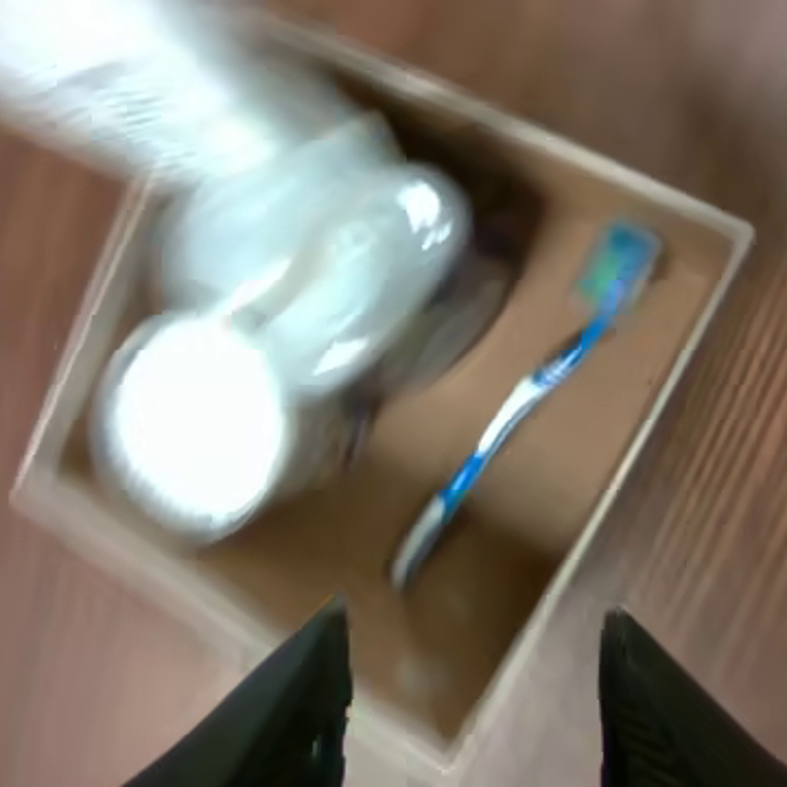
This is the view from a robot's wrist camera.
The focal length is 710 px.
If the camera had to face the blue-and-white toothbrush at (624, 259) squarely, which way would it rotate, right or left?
right

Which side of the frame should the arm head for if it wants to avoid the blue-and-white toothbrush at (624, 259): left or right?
left

